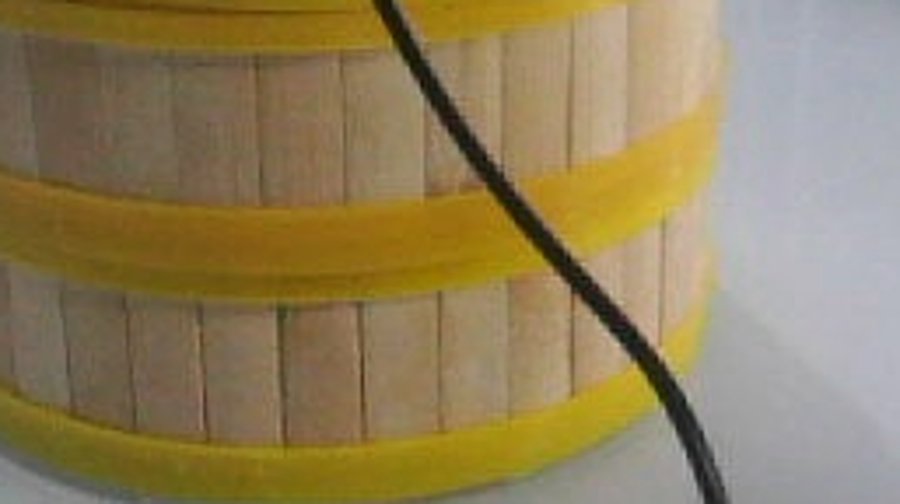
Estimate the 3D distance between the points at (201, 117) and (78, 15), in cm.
3.3
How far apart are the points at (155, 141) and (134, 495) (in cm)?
9.1
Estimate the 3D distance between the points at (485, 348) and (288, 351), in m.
0.045
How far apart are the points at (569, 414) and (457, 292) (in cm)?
4.8
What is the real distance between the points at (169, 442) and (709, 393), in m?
0.146
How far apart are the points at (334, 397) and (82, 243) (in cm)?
6.6
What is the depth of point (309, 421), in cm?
39.1
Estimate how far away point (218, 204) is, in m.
0.371
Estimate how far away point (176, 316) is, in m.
0.385
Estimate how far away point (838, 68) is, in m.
0.676
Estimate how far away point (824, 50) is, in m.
0.695
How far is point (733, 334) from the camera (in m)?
0.483
